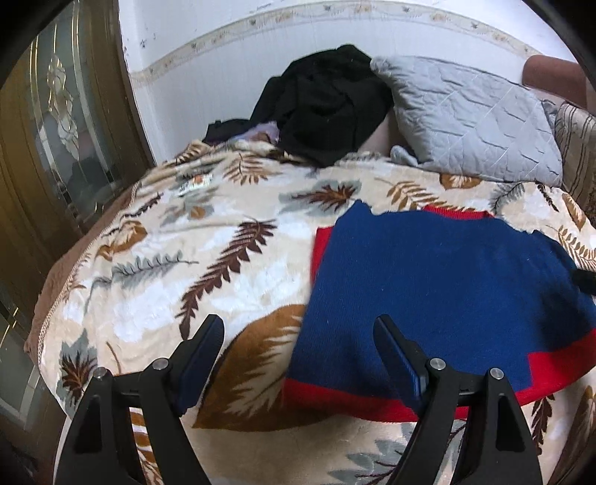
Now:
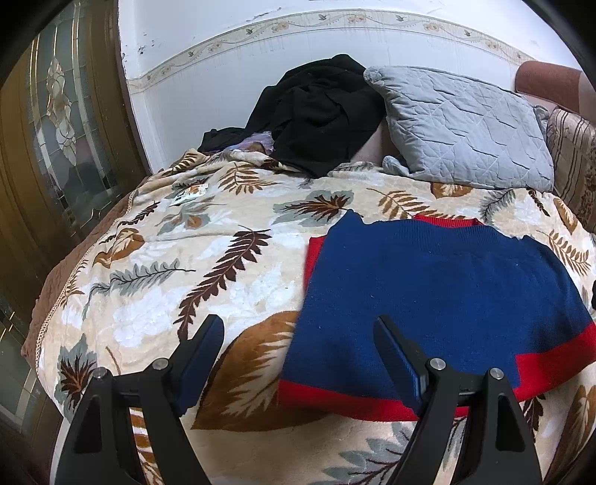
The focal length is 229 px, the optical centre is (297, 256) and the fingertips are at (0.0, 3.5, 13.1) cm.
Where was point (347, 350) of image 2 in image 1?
[353, 347]
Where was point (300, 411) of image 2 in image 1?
[305, 411]
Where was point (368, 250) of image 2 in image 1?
[377, 242]
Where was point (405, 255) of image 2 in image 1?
[415, 247]
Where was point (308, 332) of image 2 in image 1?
[314, 327]
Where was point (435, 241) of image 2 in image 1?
[446, 234]
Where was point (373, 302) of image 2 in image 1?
[383, 295]
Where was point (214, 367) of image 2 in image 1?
[216, 364]
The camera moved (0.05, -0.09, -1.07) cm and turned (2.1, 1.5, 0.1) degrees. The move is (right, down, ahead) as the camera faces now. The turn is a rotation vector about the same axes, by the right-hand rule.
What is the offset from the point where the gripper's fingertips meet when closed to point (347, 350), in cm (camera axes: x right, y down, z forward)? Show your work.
Same point in image 1: (353, 347)
Lens distortion: small
With the camera's turn undone = (353, 347) rotated by (-2.1, -1.5, -0.1) degrees = (348, 356)
Parallax in y = 356 - 350 = 6 px, too small to triangulate
Estimated depth ≈ 16.1 cm
Right of the camera ≈ 3.8 cm
Down from the camera ≈ 7.1 cm
Offset = (right, down, depth) - fingertips = (3.8, 7.1, 16.1) - (0.0, 3.5, 13.1) = (3.8, 3.6, 3.0) cm
Is that point where the fingertips would close? no
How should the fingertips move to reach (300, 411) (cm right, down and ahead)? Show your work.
Same point in image 1: (305, 411)
Lens distortion: too large to triangulate
Estimated depth ≈ 15.0 cm
Right of the camera ≈ 0.3 cm
Down from the camera ≈ 12.1 cm
Offset = (right, down, depth) - fingertips = (0.3, 12.1, 15.0) - (0.0, 3.5, 13.1) = (0.3, 8.6, 1.9) cm
Is that point where the fingertips would close? no
